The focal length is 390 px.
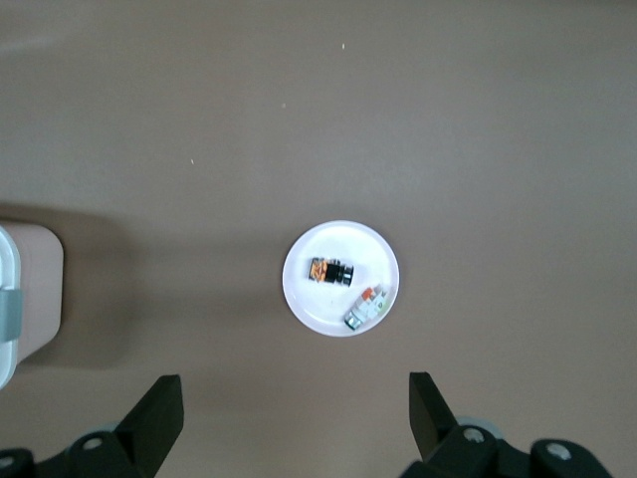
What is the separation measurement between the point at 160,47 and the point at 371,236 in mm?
439

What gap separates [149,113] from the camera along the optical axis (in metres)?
0.60

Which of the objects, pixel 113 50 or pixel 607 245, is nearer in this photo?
pixel 113 50

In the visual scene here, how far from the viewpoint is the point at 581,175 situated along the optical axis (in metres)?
0.62

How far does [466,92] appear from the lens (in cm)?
60.2

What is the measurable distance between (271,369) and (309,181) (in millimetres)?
316

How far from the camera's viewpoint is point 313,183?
0.61 meters

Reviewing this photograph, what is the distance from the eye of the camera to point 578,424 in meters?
0.66

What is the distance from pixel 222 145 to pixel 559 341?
0.64 metres

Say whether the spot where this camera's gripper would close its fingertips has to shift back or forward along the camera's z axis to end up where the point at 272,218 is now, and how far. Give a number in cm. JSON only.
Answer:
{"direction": "forward", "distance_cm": 45.3}

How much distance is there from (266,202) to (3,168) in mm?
417

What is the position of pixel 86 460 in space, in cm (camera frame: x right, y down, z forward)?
(-6.0, 5.6, 9.7)

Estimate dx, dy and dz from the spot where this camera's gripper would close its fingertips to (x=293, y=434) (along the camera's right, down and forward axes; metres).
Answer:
(-0.036, 0.270, 0.488)

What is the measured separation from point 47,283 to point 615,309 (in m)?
0.90

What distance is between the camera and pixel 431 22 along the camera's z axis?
1.939 ft

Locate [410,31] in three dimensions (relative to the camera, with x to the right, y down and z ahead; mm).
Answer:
(139, -324, 592)

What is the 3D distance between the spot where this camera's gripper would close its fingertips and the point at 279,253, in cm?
46.3

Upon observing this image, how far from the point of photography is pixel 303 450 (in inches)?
25.76

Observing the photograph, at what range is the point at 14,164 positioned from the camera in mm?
602

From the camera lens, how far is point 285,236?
2.032 ft

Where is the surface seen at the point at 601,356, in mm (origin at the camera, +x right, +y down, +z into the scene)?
(476, 196, 646)

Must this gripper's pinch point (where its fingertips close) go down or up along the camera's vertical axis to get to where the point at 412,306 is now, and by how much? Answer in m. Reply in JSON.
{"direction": "down", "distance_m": 0.048}

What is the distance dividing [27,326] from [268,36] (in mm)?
538

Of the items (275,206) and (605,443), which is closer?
(275,206)

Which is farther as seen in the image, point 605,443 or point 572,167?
point 605,443
